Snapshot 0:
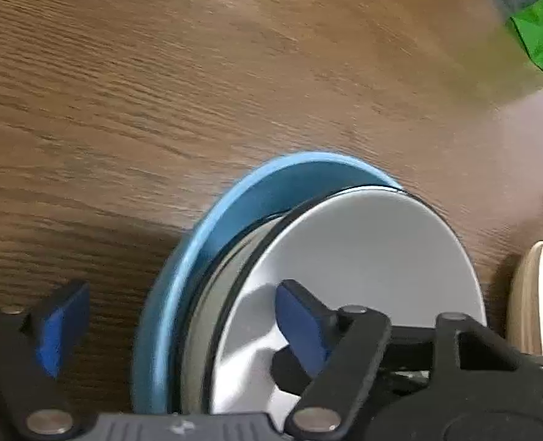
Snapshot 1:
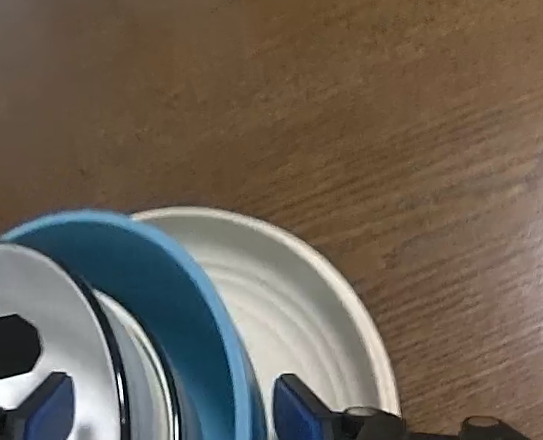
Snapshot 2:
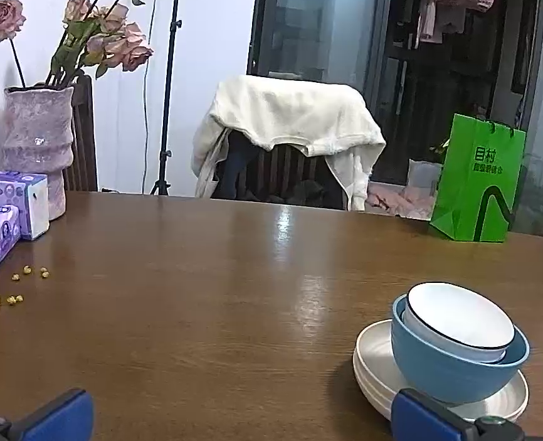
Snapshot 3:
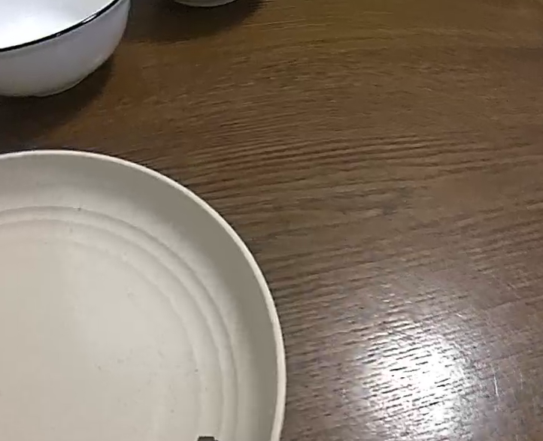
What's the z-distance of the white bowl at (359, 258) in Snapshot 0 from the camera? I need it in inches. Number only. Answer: 6.6
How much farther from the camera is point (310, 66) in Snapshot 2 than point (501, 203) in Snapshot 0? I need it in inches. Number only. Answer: 76.9
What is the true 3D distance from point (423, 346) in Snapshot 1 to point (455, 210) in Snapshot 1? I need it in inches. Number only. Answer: 2.3
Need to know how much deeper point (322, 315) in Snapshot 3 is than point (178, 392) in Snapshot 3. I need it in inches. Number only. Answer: 2.7
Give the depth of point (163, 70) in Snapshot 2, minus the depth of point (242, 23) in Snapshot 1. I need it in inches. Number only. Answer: 64.1
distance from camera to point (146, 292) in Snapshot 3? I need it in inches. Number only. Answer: 7.5
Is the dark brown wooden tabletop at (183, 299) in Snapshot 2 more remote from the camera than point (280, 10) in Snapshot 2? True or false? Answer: false
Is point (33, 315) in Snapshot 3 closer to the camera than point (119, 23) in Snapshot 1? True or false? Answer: true
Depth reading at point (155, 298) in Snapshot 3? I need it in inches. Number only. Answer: 7.4
